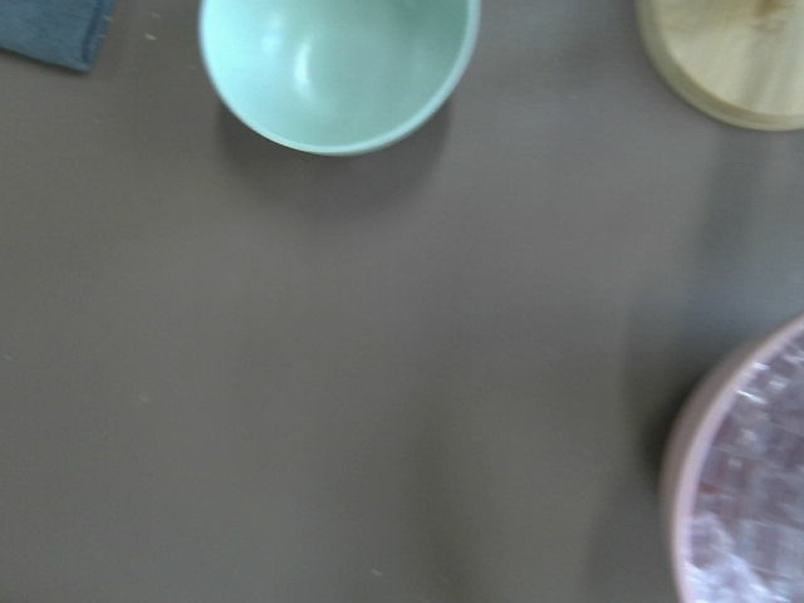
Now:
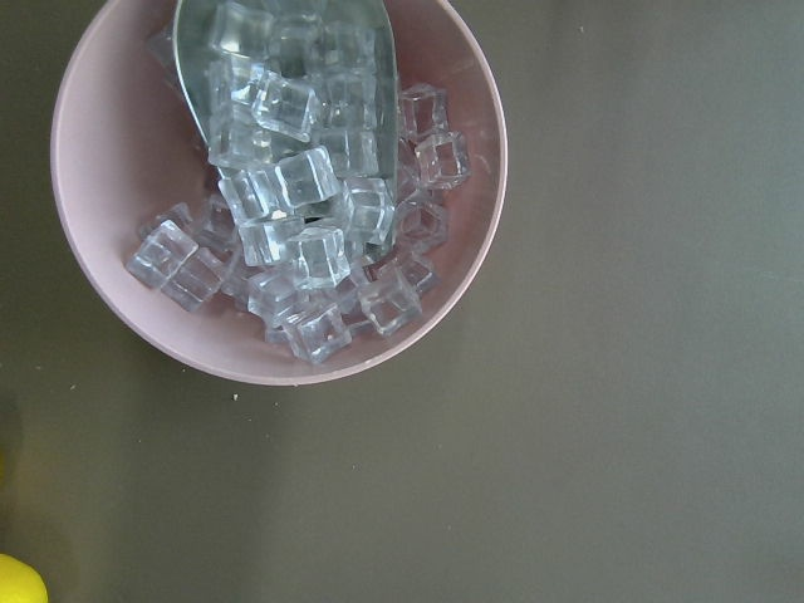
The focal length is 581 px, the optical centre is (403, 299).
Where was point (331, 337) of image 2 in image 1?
out of view
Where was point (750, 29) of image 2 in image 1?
out of view
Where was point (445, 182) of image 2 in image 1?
out of view
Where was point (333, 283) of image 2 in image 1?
out of view
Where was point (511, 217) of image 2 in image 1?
out of view
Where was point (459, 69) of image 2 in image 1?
out of view
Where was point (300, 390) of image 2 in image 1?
out of view
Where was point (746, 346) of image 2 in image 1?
out of view
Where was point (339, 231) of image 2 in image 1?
out of view
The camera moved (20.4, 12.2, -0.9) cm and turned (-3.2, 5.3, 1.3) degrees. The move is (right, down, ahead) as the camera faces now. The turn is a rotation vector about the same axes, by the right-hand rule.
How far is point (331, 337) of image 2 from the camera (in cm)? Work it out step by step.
Same point in image 1: out of view, so can't triangulate
Estimated depth: about 27.9 cm
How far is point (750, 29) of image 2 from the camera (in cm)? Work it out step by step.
Same point in image 1: out of view, so can't triangulate
Estimated depth: about 35.3 cm
